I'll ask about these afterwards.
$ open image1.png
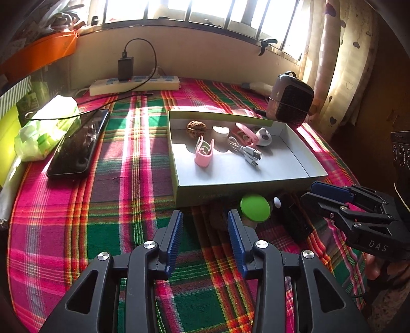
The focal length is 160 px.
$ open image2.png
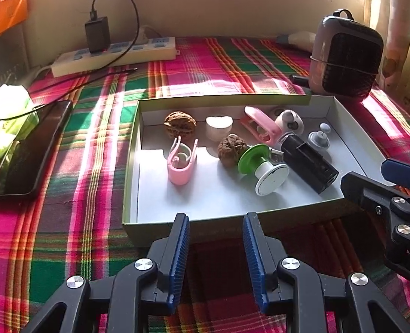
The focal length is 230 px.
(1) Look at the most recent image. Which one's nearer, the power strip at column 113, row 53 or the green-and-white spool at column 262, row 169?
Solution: The green-and-white spool.
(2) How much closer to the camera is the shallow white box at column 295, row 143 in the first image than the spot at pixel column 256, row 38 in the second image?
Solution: 24.4 centimetres.
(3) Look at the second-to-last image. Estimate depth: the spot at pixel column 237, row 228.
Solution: 9.5 centimetres.
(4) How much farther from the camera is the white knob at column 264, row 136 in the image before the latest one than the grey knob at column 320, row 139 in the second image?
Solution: 3.6 centimetres.
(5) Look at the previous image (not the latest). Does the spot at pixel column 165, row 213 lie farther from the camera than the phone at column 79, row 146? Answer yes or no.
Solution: No.
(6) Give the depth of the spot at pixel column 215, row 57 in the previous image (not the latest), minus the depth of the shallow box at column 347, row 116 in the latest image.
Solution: 21.9 centimetres.
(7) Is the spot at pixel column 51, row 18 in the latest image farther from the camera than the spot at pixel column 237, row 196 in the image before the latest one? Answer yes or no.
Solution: Yes.
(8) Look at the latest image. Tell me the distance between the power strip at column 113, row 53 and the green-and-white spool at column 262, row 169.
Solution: 35.6 centimetres.
